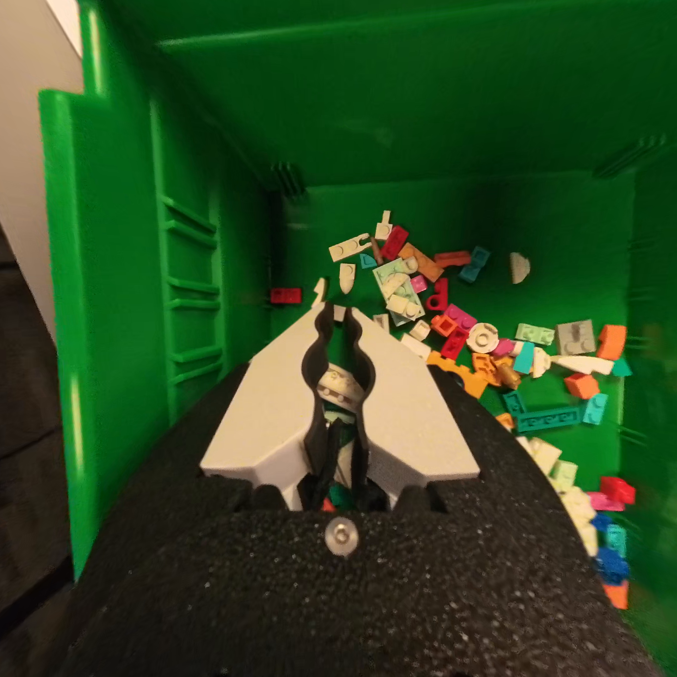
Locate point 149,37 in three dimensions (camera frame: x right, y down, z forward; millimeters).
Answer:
(-50, -80, 76)

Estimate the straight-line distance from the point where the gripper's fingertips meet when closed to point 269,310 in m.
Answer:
0.038

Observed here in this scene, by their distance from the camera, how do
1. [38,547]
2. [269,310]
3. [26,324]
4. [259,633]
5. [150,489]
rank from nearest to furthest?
[259,633]
[150,489]
[269,310]
[26,324]
[38,547]

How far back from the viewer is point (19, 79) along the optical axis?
0.161 metres

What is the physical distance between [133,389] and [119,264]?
0.032 metres

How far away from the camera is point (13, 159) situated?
0.543 feet

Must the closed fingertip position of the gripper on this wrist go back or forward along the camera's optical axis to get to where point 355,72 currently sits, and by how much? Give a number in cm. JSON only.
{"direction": "back", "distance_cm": 6.5}

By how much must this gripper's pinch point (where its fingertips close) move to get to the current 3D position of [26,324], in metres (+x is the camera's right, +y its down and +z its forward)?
(-1.101, -0.033, 0.850)

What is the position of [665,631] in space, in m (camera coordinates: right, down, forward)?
(0.147, 0.132, 0.128)

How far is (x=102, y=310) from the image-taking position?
0.218 feet

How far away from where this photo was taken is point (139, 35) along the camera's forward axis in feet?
0.245

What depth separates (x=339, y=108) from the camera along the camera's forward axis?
0.329 feet

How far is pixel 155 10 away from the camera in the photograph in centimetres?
7.0

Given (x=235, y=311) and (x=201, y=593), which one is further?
(x=235, y=311)

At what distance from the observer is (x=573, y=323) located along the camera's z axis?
0.142m

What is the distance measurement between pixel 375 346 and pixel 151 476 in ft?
0.243

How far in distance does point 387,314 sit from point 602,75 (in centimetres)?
10.8

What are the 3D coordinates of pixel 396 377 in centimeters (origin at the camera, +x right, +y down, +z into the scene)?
(1.8, 1.2, 9.0)

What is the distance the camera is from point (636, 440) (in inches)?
5.45

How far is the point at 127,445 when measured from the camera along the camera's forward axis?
0.073 metres

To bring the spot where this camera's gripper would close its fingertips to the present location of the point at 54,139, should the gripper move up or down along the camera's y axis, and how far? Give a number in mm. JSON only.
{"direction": "up", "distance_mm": 26}

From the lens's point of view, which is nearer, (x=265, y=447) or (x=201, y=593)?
(x=201, y=593)

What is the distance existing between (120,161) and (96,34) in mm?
27

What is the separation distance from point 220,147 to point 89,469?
11.5 cm

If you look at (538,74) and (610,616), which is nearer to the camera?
(610,616)

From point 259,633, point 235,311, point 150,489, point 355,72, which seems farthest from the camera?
point 235,311

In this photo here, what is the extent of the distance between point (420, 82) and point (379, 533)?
12.5 cm
